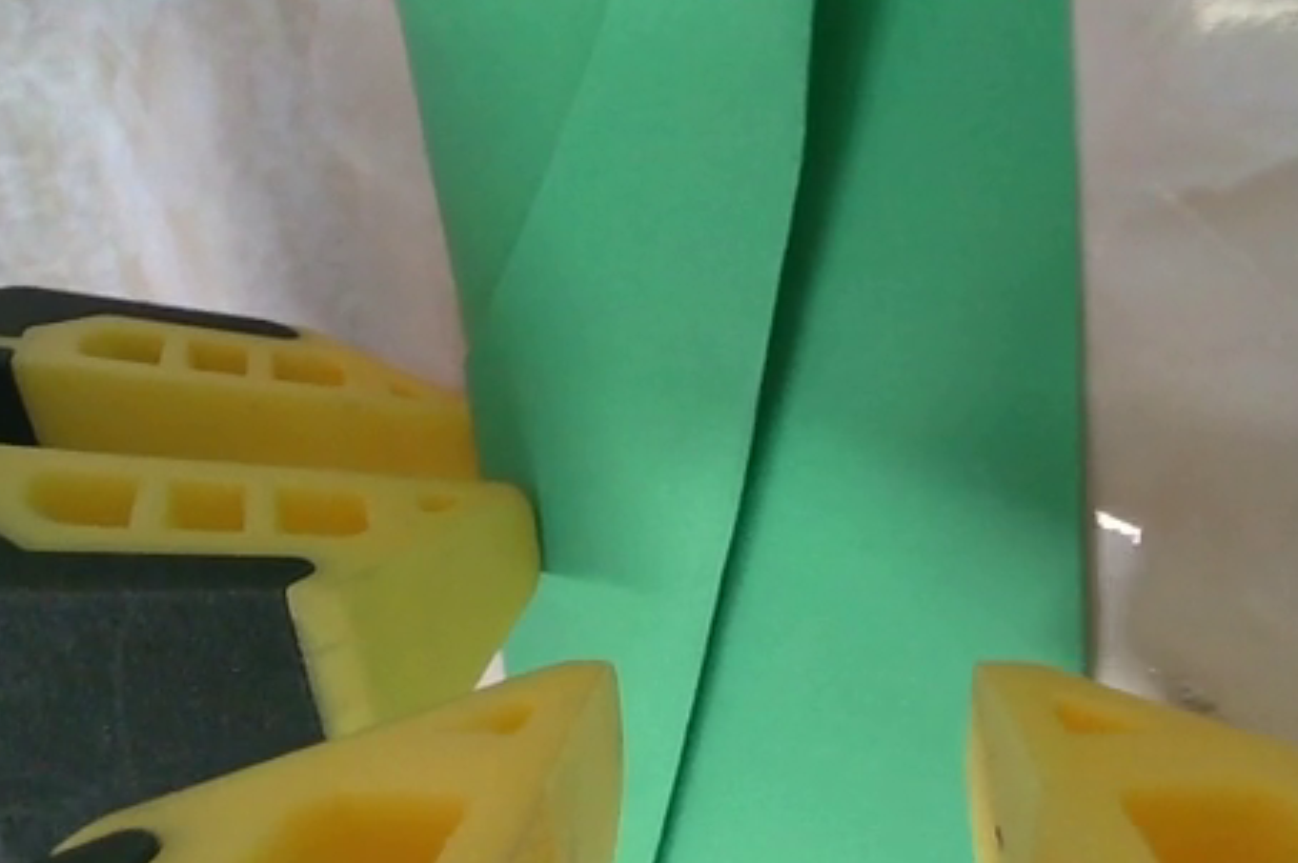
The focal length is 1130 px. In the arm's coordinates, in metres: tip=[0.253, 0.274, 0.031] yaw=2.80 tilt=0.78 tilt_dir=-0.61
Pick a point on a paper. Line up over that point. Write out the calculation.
Paper: pixel (747, 104)
Spot straight below the gripper: (947, 614)
Offset right in the image ≈ -0.021 m
Offset up in the image ≈ 0.048 m
Image right, in the arm's axes = (cos(yaw), sin(yaw)) = (cos(2.80), sin(2.80)) = (-0.942, 0.335)
Image up, in the arm's axes = (-sin(yaw), cos(yaw)) = (-0.335, -0.942)
Move = offset right × image right + offset up × image up = -0.021 × (-0.942, 0.335) + 0.048 × (-0.335, -0.942) = (0.004, -0.052) m
Goal = tip + move = (0.253, 0.274) + (0.004, -0.052) = (0.257, 0.222) m
Distance to move = √(0.004² + (-0.052)²) = 0.052 m
Lined up before the move (within 0.02 m)? 0.052 ≥ 0.02, so no
